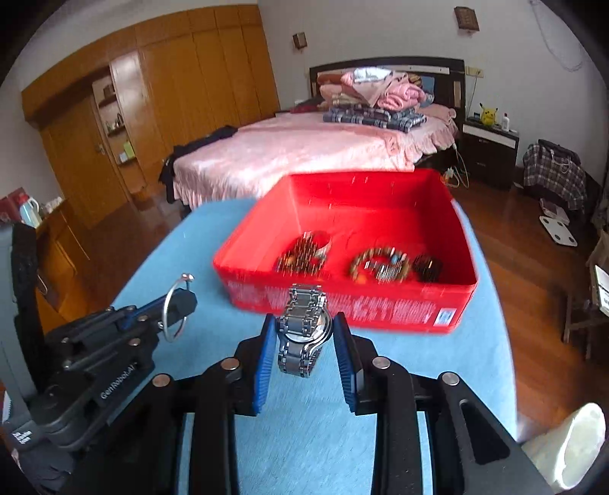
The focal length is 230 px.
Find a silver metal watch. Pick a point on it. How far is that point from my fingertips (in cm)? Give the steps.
Where the fingertips would meet: pixel (306, 324), depth: about 12.9 cm
Silver metal watch: pixel (303, 327), depth: about 11.4 cm
Forward = object depth - fingertip depth = 11.4 - 12.9 = -1.5 cm
Right of the fingertips: about -0.2 cm
Down from the fingertips: about -0.2 cm
Total distance = sqrt(forward^2 + right^2 + down^2) = sqrt((-1.5)^2 + (-0.2)^2 + (-0.2)^2) = 1.5 cm
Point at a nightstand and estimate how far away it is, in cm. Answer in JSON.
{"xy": [489, 148], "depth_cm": 118.8}
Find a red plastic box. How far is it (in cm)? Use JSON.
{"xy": [343, 304], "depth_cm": 19.6}
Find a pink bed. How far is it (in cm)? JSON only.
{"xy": [305, 148], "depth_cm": 88.5}
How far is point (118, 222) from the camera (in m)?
2.29
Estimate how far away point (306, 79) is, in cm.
248.8
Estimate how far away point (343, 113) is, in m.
1.22
